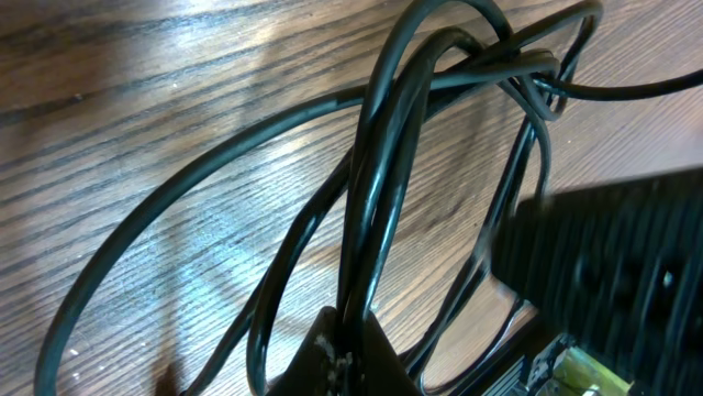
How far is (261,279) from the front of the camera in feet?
0.471

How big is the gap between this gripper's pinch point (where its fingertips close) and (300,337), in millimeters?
90

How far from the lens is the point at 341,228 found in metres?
0.156

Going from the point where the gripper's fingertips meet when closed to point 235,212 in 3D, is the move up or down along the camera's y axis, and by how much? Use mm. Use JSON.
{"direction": "up", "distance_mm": 29}

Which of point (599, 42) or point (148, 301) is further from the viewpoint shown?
point (599, 42)

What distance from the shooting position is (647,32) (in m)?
0.237

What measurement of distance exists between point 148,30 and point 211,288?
0.087 metres

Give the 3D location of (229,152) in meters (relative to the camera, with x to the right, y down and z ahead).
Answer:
(-0.038, -0.014, 0.108)

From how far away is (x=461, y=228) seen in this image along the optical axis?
0.214m

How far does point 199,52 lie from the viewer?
0.095 meters

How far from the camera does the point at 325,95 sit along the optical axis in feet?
0.402

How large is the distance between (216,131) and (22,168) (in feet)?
0.153

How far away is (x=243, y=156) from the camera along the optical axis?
4.57 inches

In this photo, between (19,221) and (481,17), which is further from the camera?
(481,17)

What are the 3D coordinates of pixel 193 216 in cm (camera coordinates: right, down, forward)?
(-5.2, 0.6, 11.6)

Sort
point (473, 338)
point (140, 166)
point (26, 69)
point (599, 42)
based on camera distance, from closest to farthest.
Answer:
point (26, 69)
point (140, 166)
point (599, 42)
point (473, 338)

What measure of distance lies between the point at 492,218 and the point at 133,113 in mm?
199

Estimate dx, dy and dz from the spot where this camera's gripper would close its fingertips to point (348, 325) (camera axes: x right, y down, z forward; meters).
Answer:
(0.000, -0.005, -0.015)

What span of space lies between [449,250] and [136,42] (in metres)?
0.187

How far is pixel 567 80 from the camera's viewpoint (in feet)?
0.642

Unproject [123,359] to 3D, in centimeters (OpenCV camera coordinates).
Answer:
(-8.1, 5.6, 12.5)

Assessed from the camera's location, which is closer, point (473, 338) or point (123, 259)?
point (123, 259)

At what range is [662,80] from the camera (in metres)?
0.289

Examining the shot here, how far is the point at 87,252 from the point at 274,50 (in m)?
0.080

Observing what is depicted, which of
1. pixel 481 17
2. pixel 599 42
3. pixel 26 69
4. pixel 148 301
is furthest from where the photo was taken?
pixel 599 42

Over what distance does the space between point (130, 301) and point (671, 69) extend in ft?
1.316

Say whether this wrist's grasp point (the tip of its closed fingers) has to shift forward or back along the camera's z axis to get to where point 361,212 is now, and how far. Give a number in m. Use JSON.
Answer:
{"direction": "back", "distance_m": 0.019}
